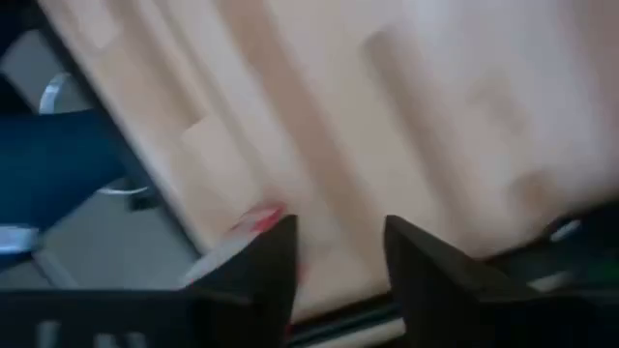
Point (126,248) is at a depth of 1340 millimeters.
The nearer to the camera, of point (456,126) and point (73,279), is point (456,126).
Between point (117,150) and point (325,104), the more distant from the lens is point (117,150).
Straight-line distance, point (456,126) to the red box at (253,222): 180 millimeters.
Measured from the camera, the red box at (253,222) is 264 millimeters away.
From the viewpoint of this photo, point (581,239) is 232 millimeters away.
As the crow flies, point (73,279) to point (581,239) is 1868 millimeters.
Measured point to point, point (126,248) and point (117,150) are 1252 millimeters apart.
